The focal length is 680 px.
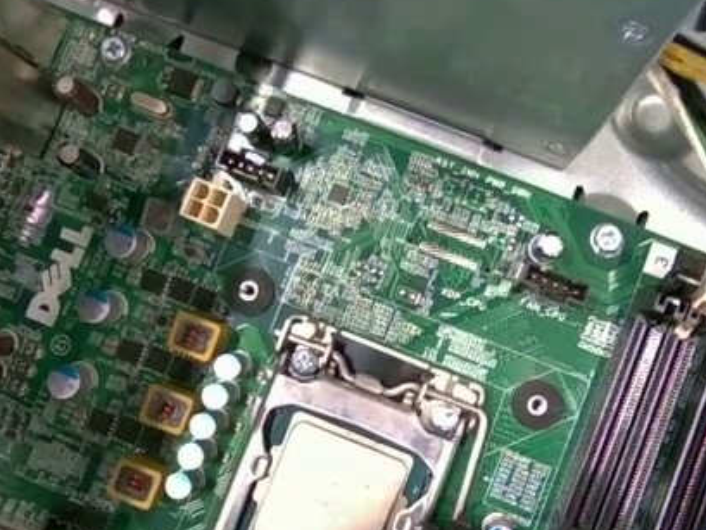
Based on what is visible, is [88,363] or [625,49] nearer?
[625,49]

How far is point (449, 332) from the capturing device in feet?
0.539

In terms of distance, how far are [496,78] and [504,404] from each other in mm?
76

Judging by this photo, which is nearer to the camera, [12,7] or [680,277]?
[680,277]

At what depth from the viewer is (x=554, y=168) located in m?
0.175

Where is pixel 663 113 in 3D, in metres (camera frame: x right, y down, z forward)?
(0.082, -0.040, 0.175)

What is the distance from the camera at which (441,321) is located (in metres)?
0.165

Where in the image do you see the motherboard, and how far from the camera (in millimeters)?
(428, 278), 167 millimeters

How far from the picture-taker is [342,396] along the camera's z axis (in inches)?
6.29

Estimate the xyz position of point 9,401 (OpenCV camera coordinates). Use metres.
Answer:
(-0.085, 0.034, 0.174)

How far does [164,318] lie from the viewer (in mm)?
173

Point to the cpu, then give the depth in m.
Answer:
(328, 499), 0.157 m

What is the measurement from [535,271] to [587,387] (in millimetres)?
31

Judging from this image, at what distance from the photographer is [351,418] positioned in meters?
0.159

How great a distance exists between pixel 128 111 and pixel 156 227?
0.107 feet

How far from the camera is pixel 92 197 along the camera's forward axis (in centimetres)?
17.8

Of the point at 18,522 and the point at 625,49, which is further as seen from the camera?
the point at 18,522

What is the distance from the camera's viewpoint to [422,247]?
168 mm

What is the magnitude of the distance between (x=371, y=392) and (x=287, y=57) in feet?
0.288
